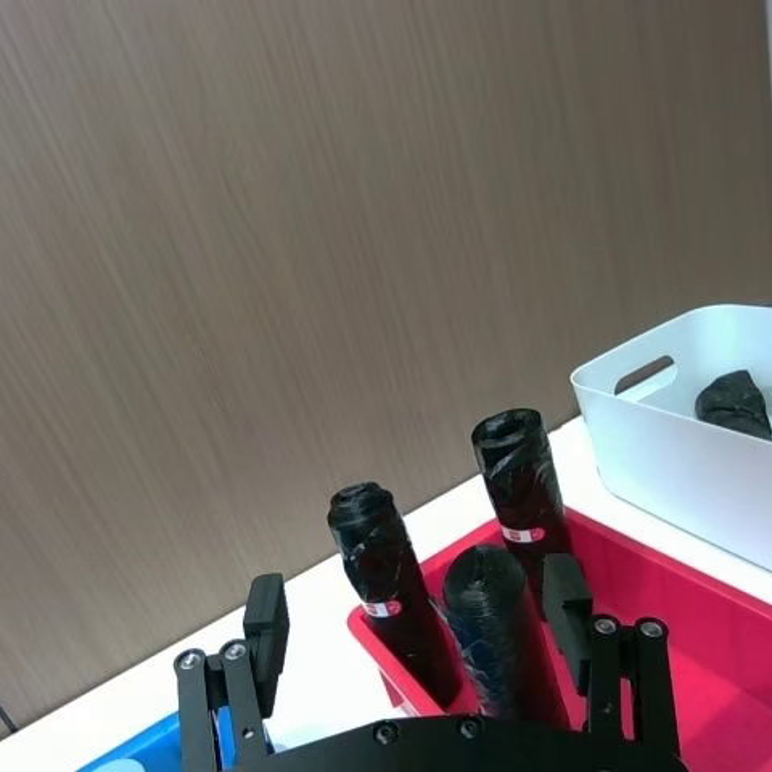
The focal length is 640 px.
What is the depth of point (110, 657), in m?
0.538
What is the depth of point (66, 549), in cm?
50.6
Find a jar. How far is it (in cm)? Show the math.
Position in the image: (415, 620)
Endpoints: (363, 608), (425, 585)
Apparent size = √((425 − 363)² + (608 − 585)²) = 66 px
Real size ≈ 4.0 cm
Distance = focal length × real size ÷ apparent size = 640 × 4.0 ÷ 66 = 38.8 cm
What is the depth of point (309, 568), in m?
0.609
